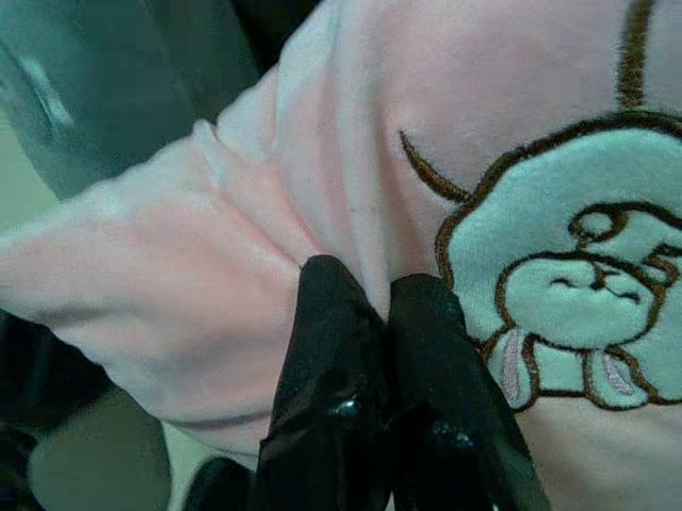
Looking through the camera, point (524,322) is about 9.5 cm away.
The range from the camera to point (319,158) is 9.5 cm.
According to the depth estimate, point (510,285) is 9.2 cm from the camera.
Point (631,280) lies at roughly 8.5 cm from the camera.
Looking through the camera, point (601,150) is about 7.4 cm away.
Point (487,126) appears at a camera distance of 7.8 cm.
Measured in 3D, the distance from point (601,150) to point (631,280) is 2.9 cm.
